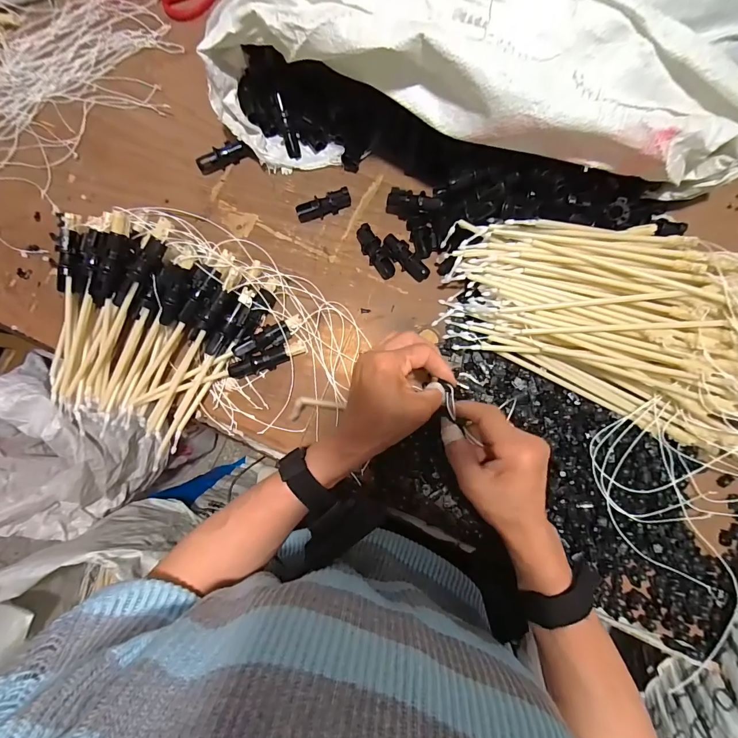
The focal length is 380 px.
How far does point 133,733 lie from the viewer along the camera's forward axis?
0.162 m

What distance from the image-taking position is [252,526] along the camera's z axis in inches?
11.60

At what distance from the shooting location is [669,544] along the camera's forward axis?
0.379m

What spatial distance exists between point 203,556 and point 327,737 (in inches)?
6.68

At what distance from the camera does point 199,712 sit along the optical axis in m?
0.168

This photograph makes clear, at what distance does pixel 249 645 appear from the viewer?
0.195 meters

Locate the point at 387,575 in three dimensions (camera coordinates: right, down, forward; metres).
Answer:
(0.017, 0.192, 0.351)

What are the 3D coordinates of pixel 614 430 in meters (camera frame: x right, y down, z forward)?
(0.257, 0.064, 0.394)

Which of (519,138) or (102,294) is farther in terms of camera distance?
(102,294)

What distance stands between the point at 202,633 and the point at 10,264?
52.1 centimetres

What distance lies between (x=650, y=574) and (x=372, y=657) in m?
0.329

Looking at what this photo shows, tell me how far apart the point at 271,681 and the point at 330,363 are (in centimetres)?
30.1

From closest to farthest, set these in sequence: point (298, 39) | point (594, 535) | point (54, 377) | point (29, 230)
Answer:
1. point (298, 39)
2. point (594, 535)
3. point (54, 377)
4. point (29, 230)

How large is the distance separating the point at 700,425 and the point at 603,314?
14.4 centimetres

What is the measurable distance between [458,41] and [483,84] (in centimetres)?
3.6

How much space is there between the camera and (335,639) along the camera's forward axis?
0.209m

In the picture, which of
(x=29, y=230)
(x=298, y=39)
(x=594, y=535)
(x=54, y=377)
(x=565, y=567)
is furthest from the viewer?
(x=29, y=230)

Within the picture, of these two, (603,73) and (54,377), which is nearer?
(603,73)

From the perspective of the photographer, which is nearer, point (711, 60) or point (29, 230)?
point (711, 60)

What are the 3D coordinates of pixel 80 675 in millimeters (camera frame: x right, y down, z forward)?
(-142, 151, 185)

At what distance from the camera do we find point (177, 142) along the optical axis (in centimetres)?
48.6

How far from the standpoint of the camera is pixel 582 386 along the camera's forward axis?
407 millimetres

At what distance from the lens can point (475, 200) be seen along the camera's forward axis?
1.317 ft
